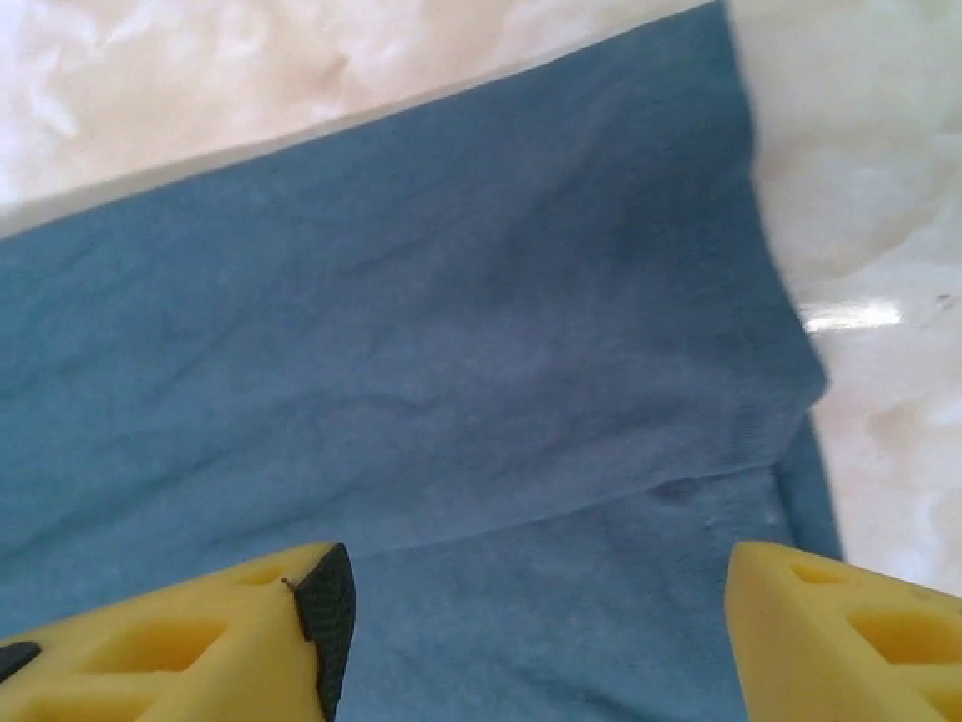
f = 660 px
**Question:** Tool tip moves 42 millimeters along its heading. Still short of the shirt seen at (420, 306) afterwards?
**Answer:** Yes.

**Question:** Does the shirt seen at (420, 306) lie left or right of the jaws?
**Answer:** Left for the shirt seen at (420, 306).

